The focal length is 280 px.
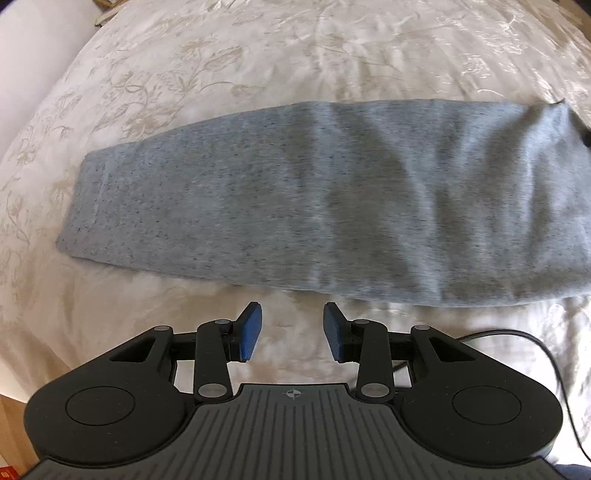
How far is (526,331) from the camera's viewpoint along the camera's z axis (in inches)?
6.27

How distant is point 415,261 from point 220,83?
0.297 meters

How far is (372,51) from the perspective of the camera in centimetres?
27.1

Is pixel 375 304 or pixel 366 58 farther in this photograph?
pixel 366 58

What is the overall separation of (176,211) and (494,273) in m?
0.281

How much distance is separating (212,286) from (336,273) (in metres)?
0.097

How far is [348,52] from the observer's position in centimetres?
27.6

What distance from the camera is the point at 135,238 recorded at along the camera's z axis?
24.1 cm

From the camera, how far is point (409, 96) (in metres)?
0.243

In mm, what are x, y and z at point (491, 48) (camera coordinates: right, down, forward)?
(299, -306, 257)

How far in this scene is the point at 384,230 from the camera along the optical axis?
19.9cm

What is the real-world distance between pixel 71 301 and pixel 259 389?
0.296 metres

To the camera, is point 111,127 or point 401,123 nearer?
point 401,123

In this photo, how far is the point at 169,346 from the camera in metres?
0.084

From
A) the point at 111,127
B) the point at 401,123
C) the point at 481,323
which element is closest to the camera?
the point at 481,323

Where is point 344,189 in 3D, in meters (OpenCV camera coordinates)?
(0.039, -0.047, 0.220)

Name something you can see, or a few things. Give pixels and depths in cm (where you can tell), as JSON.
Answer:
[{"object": "black cable", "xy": [555, 367]}, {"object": "cream bedspread", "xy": [258, 55], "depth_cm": 29.6}]

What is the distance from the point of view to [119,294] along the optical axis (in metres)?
0.224
